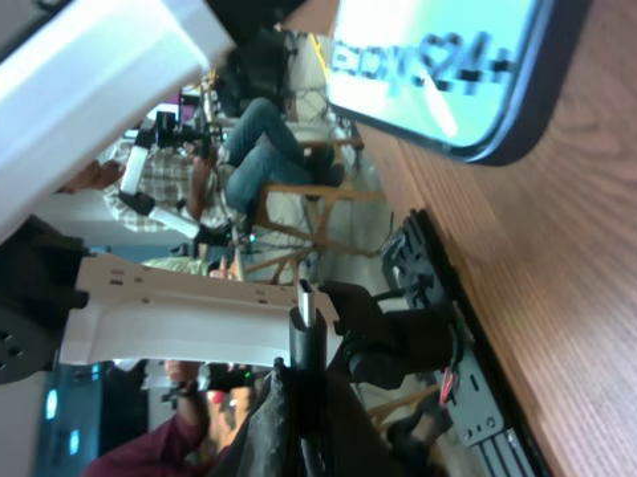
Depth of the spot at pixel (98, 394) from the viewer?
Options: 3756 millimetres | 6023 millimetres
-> 3756 millimetres
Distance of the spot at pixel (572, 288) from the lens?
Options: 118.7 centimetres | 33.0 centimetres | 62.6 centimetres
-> 33.0 centimetres
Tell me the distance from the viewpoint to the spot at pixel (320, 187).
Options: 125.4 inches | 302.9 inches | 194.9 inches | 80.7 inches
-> 80.7 inches
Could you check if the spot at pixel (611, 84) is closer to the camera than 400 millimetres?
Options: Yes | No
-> Yes
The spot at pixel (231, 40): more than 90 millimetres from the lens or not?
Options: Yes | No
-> Yes
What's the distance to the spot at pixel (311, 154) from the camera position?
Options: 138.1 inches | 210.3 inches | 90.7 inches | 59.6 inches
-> 90.7 inches
